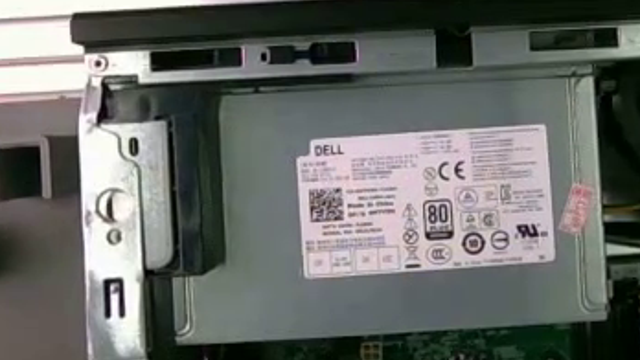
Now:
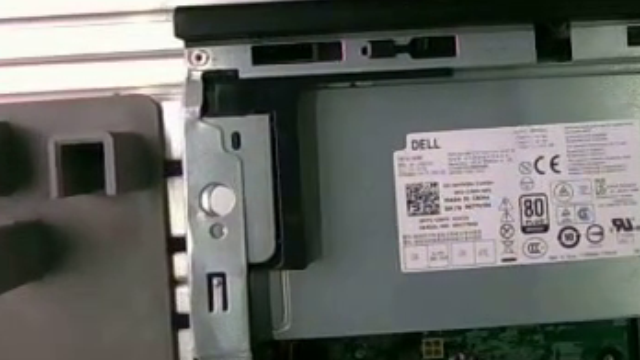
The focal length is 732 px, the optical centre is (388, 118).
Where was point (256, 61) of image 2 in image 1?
[155, 67]
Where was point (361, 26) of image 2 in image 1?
[261, 32]
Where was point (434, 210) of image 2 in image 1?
[338, 216]
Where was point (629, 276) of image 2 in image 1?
[535, 282]
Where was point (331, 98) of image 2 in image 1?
[237, 103]
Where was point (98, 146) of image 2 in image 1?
[35, 149]
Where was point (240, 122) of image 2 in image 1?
[137, 128]
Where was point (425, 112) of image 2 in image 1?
[330, 118]
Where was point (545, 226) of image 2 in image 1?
[449, 232]
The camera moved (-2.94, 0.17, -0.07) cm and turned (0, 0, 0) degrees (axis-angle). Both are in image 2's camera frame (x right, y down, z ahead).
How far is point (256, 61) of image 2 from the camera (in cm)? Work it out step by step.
Match in image 1: (155, 67)
Lens distortion: small
Without the rotation = (155, 67) rotated by (0, 0, 0) degrees = (155, 67)
Parallax in x = 155 - 256 = -101 px
Pixels from centre = 155 - 388 = -233 px
Depth = (focal length * move right - pixels from centre * move ahead) / parallax = (732 * (-2.94) - (-233) * (-0.07)) / (-101) = (-2152.08 - 16.31) / (-101) = -2168.39 / (-101) = 21.5 cm
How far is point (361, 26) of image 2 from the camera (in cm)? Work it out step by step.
Match in image 1: (261, 32)
Lens distortion: small
Without the rotation = (261, 32) rotated by (0, 0, 0) degrees = (261, 32)
Parallax in x = 261 - 361 = -100 px
Pixels from centre = 261 - 388 = -127 px
Depth = (focal length * move right - pixels from centre * move ahead) / parallax = (732 * (-2.94) - (-127) * (-0.07)) / (-100) = (-2152.08 - 8.89) / (-100) = -2160.97 / (-100) = 21.6 cm
